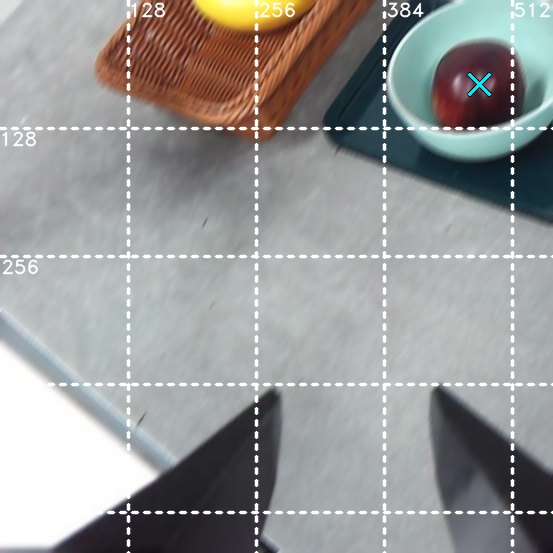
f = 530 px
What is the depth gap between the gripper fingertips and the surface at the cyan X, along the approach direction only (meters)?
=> approx. 0.248 metres
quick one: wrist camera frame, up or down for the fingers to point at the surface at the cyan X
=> up
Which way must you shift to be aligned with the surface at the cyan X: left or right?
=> right
